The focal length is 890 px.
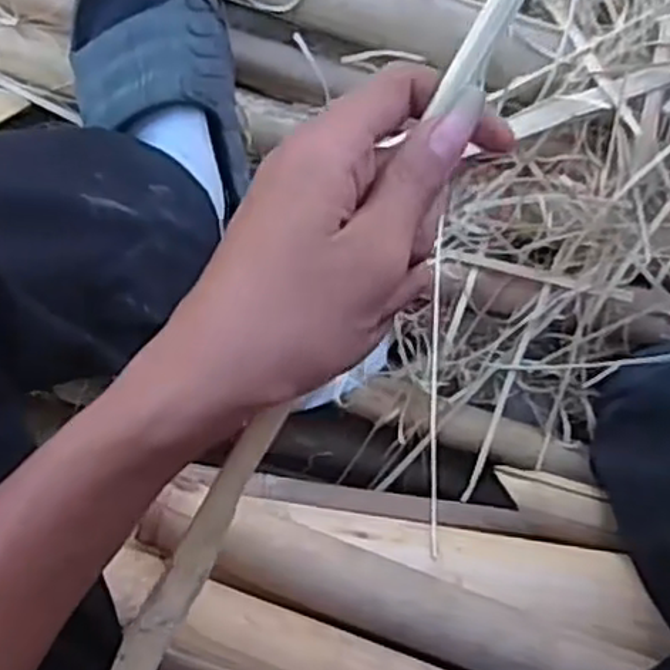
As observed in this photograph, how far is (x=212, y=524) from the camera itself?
0.326 metres

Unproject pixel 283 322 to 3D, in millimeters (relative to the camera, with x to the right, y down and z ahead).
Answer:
(-16, -4, 267)

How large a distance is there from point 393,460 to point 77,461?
1.437 ft

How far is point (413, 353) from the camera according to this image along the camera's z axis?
685 millimetres

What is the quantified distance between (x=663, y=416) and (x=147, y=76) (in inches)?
16.24

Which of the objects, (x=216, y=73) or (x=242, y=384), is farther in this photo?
(x=216, y=73)

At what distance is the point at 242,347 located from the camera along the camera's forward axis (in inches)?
10.40

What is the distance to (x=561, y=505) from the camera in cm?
59.5

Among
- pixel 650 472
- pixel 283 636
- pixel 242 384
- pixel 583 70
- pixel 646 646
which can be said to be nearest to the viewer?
pixel 242 384

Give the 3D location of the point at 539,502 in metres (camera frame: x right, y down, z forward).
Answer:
(0.128, 0.108, 0.595)

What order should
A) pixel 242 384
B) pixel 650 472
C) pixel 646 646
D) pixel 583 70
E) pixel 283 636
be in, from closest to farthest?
1. pixel 242 384
2. pixel 283 636
3. pixel 646 646
4. pixel 650 472
5. pixel 583 70

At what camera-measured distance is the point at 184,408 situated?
26.8 centimetres

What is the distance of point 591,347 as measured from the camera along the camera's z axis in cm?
68.6

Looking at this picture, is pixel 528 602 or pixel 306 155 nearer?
pixel 306 155

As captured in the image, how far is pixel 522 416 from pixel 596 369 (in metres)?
0.064

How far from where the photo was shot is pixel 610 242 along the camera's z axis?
66.1cm

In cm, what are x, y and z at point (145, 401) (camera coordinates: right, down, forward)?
(-5.9, 2.1, 27.2)

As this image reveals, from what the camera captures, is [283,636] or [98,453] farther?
[283,636]

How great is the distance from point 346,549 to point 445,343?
0.239 meters

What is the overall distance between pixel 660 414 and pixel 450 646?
0.241 metres

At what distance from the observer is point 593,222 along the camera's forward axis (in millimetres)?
639

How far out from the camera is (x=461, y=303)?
2.213 ft

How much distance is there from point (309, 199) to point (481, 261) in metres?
0.423
